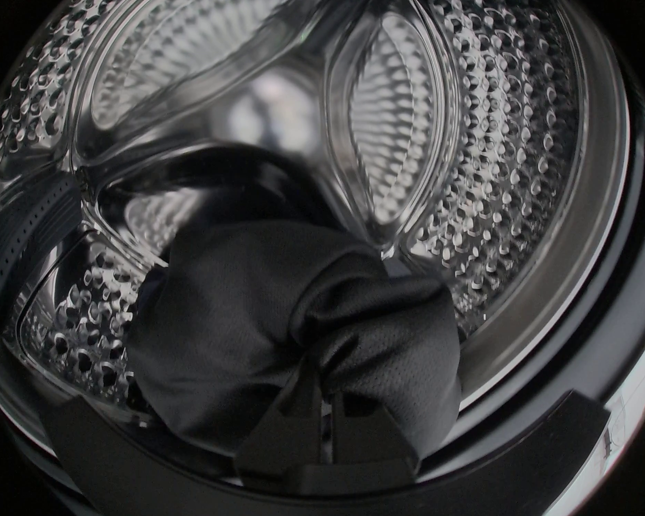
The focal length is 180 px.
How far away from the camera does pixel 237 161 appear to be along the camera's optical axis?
145 millimetres

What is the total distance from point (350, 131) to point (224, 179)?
13.5cm

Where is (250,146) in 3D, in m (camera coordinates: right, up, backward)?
(-0.065, 0.100, -0.138)

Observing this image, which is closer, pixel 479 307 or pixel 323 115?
pixel 323 115

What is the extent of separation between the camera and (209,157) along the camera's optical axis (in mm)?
135

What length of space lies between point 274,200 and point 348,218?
0.305 ft

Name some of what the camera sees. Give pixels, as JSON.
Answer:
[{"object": "drum", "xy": [515, 143]}, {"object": "black garment", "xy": [268, 315]}]

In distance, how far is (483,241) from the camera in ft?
0.66

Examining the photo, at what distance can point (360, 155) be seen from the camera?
0.577 feet

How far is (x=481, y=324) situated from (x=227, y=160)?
1.274 feet

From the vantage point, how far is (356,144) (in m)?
0.17

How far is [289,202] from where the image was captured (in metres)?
0.19

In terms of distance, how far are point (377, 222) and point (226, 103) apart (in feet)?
0.78

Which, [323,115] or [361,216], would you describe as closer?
[323,115]

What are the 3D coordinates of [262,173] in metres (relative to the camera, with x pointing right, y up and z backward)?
(-0.059, 0.084, -0.162)

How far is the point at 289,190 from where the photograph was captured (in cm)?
18.1

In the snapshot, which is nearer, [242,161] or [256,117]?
[256,117]

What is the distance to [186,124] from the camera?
0.11 m
